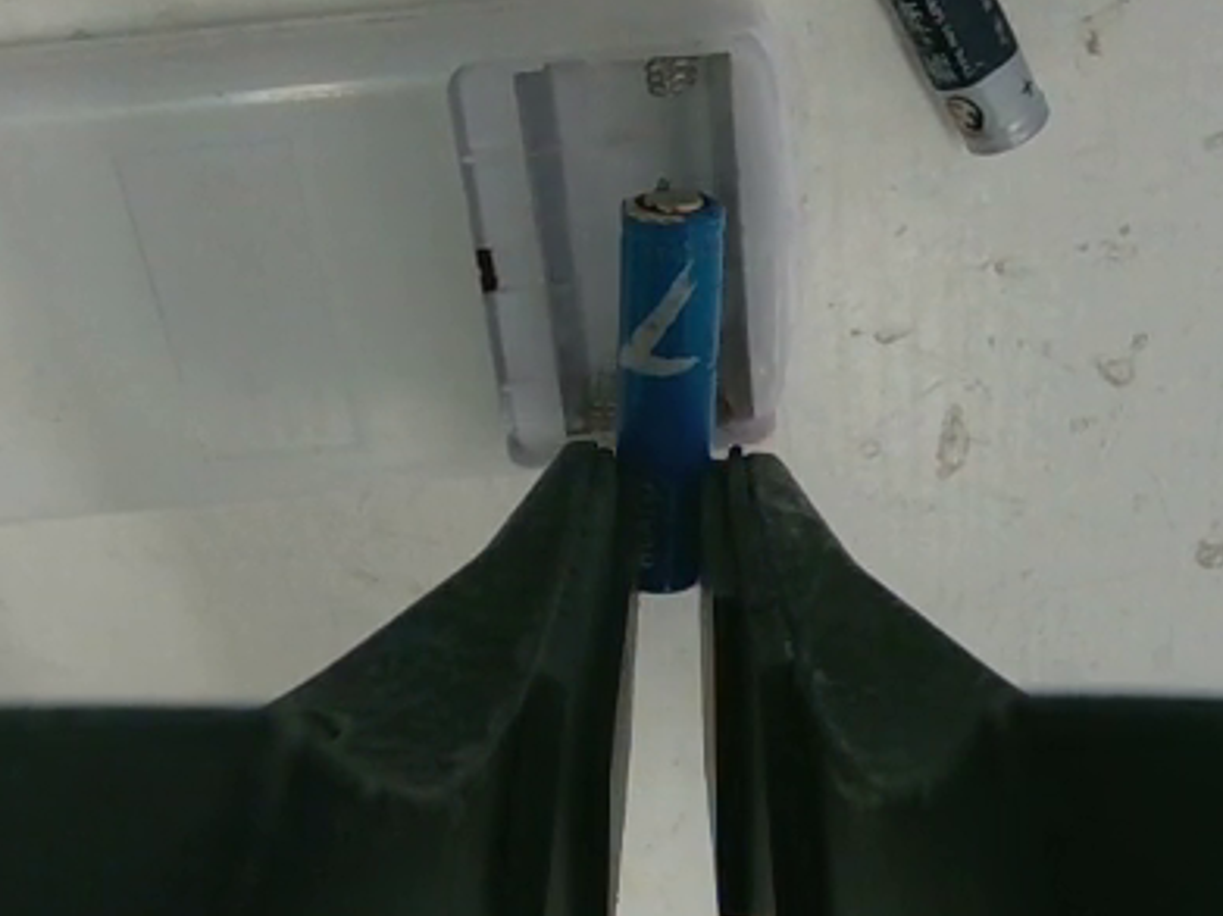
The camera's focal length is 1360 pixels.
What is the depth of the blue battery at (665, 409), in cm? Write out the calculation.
Real size ~ 4.3 cm
Edge pixels: (658, 592), (675, 189)
Size in the image = sqrt((675 - 658)**2 + (592 - 189)**2) = 403 px
Distance = focal length * real size / size in the image = 1360 * 4.3 / 403 = 14.5 cm
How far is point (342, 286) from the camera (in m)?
0.145
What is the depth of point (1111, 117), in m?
0.159
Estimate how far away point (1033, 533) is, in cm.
18.9
